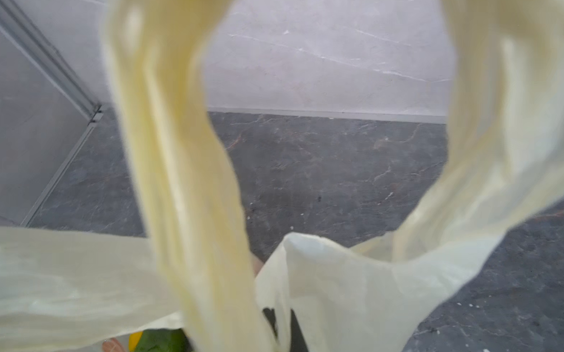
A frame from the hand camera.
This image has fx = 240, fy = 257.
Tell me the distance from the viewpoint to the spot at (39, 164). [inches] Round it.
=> roughly 20 in
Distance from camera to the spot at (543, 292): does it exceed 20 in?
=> no
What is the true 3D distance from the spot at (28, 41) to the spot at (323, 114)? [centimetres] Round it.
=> roughly 58 cm
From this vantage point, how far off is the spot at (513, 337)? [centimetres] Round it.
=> roughly 29 cm
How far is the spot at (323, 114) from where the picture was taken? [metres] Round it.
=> roughly 0.49 m
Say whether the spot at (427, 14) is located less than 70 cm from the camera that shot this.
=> yes
